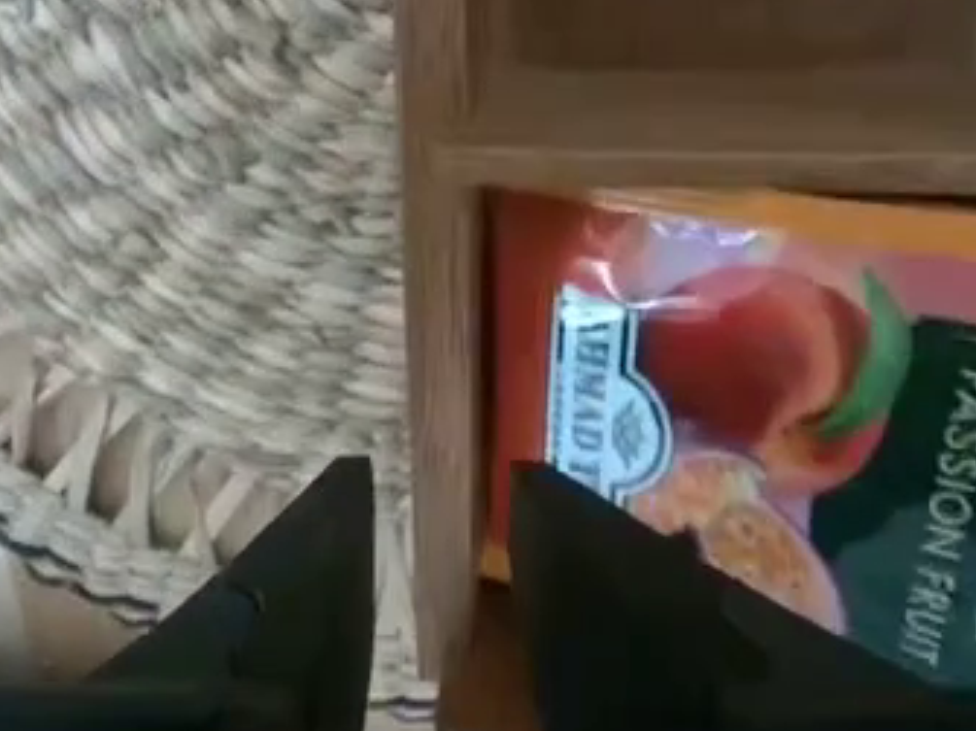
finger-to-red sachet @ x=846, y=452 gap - 4.6 centimeters.
